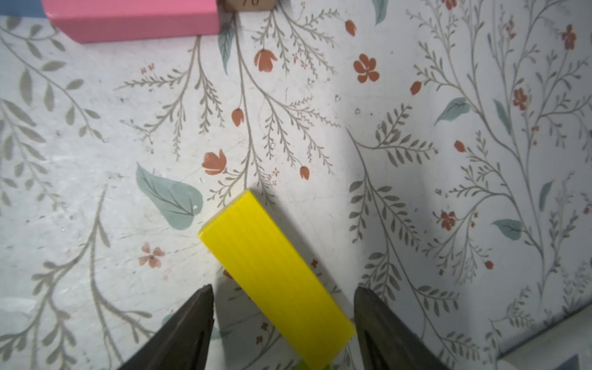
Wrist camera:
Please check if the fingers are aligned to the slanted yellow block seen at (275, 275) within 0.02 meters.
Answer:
yes
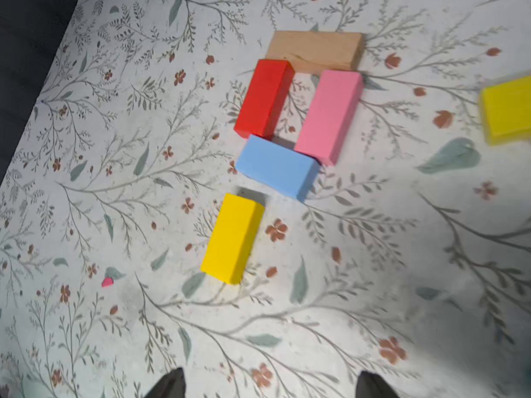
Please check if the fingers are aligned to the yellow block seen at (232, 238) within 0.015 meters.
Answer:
no
